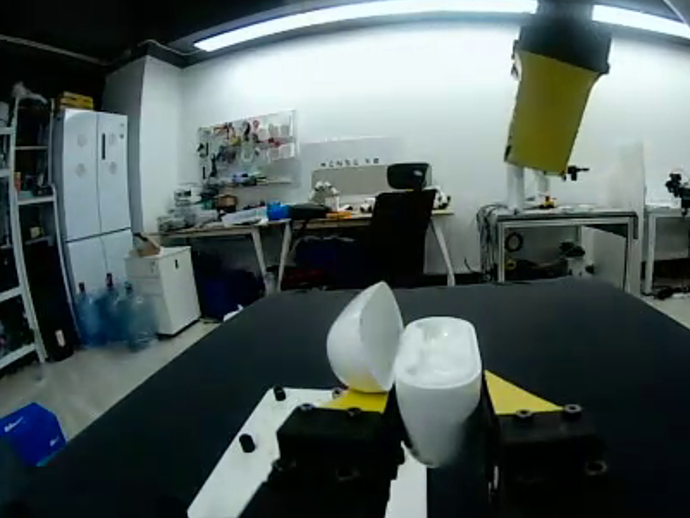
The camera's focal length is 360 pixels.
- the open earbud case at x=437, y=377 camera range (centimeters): 9
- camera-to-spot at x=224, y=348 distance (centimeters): 49
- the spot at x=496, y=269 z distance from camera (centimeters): 232
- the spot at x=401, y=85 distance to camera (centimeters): 290
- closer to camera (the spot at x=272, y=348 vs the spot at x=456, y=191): spot at x=272, y=348
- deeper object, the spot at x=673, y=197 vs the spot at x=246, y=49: spot at x=246, y=49
